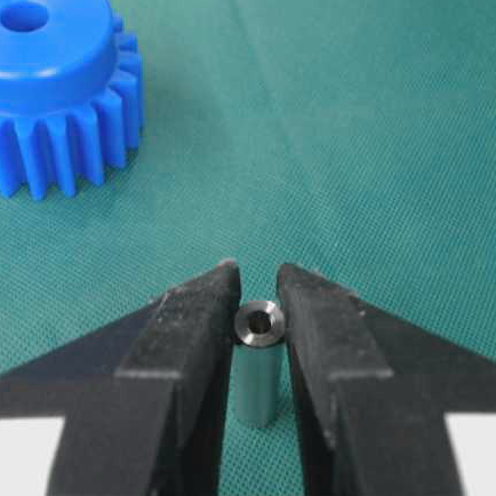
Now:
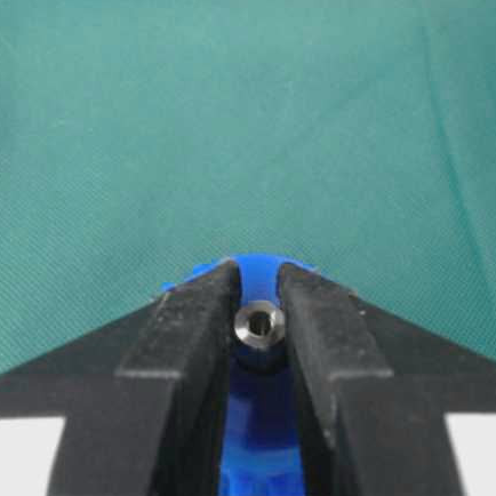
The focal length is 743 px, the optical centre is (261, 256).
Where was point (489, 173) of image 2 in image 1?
out of view
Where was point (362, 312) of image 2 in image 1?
on the gripper
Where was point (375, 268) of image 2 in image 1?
[151, 31]
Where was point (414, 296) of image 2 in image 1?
[184, 46]
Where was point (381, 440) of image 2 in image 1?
on the gripper
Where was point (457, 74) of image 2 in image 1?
out of view
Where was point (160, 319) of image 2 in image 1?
on the gripper
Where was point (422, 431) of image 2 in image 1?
on the gripper
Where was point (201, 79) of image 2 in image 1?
out of view
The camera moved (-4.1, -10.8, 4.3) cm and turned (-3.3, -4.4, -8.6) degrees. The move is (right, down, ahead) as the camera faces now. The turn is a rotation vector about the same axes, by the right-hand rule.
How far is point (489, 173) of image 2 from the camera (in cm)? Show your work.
Same point in image 1: out of view, so can't triangulate
Depth by eye ≈ 25.6 cm
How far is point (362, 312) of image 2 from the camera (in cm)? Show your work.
Same point in image 1: it moves with the camera, so can't triangulate
Depth by eye ≈ 11.4 cm
